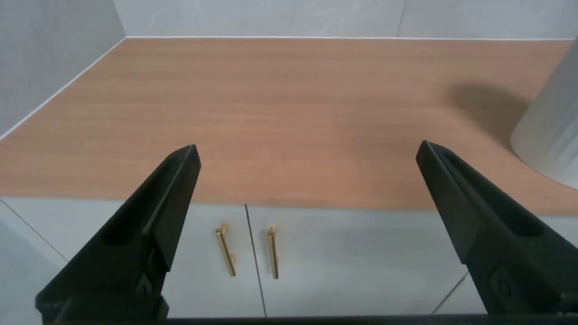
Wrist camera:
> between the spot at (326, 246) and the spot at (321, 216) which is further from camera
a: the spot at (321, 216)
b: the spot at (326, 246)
b
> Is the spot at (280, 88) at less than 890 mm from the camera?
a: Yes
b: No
a
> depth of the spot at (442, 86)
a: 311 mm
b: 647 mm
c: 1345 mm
b
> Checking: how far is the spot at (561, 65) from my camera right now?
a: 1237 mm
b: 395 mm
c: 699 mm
b
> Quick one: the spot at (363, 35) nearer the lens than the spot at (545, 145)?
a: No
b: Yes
a
